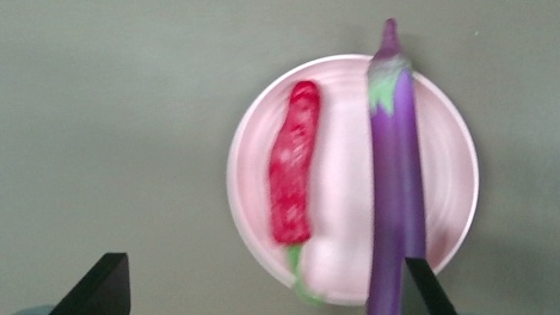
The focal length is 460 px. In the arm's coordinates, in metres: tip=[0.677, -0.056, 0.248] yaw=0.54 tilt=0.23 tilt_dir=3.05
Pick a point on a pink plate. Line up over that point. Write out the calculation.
Pink plate: pixel (339, 175)
Spot straight below the gripper: (335, 193)
Error right in the image ≈ 0.004 m
Error up in the image ≈ 0.015 m
Image right, in the arm's axes = (cos(yaw), sin(yaw)) = (cos(0.54), sin(0.54)) = (0.858, 0.514)
Image up, in the arm's axes = (-sin(yaw), cos(yaw)) = (-0.514, 0.858)
Move = error right × image right + error up × image up = 0.004 × (0.858, 0.514) + 0.015 × (-0.514, 0.858) = (-0.004, 0.015) m
New position = tip + move = (0.677, -0.056) + (-0.004, 0.015) = (0.673, -0.041) m
Distance to move = √((-0.004)² + 0.015²) = 0.016 m
Lined up already (within 0.02 m)? 0.016 < 0.02, so yes
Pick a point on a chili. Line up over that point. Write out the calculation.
Chili: pixel (294, 164)
Spot straight below the gripper: (335, 193)
Error right in the image ≈ -0.030 m
Error up in the image ≈ 0.027 m
Image right, in the arm's axes = (cos(yaw), sin(yaw)) = (cos(0.54), sin(0.54)) = (0.858, 0.514)
Image up, in the arm's axes = (-sin(yaw), cos(yaw)) = (-0.514, 0.858)
Move = error right × image right + error up × image up = -0.030 × (0.858, 0.514) + 0.027 × (-0.514, 0.858) = (-0.040, 0.008) m
New position = tip + move = (0.677, -0.056) + (-0.040, 0.008) = (0.637, -0.048) m
Distance to move = √((-0.040)² + 0.008²) = 0.041 m
Lined up already (within 0.02 m)? 0.041 ≥ 0.02, so no
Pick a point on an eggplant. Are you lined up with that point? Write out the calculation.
Eggplant: pixel (397, 187)
Spot straight below the gripper: (335, 193)
Error right in the image ≈ 0.051 m
Error up in the image ≈ 0.013 m
Image right, in the arm's axes = (cos(yaw), sin(yaw)) = (cos(0.54), sin(0.54)) = (0.858, 0.514)
Image up, in the arm's axes = (-sin(yaw), cos(yaw)) = (-0.514, 0.858)
Move = error right × image right + error up × image up = 0.051 × (0.858, 0.514) + 0.013 × (-0.514, 0.858) = (0.037, 0.037) m
New position = tip + move = (0.677, -0.056) + (0.037, 0.037) = (0.714, -0.019) m
Distance to move = √(0.037² + 0.037²) = 0.052 m
Lined up (within 0.02 m)? 0.052 ≥ 0.02, so no
